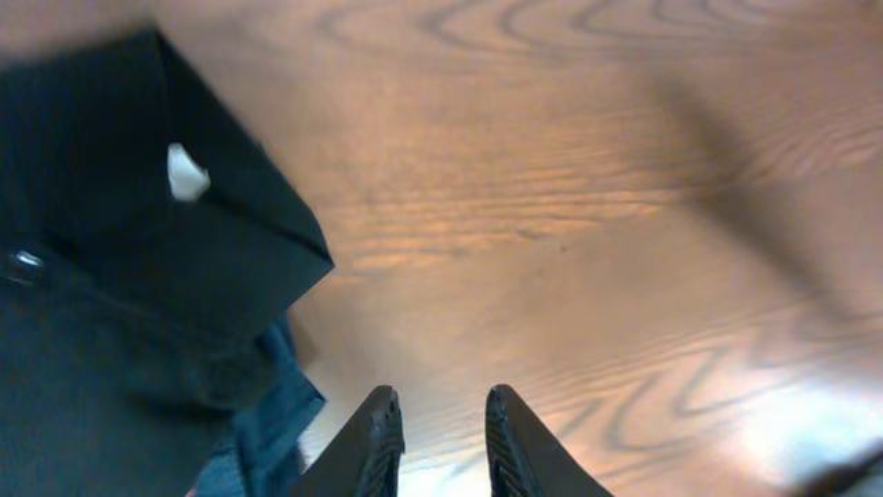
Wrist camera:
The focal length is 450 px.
[request] which way to nudge the arm for the dark fabric at column 155, row 289, left or right
Tell me briefly.
[reply] Left, I think.
[request] Work out how far the dark fabric at column 155, row 289 is from the camera's viewpoint. Answer in a sentence.
[reply] The camera is 22.0 centimetres from the dark fabric at column 155, row 289.
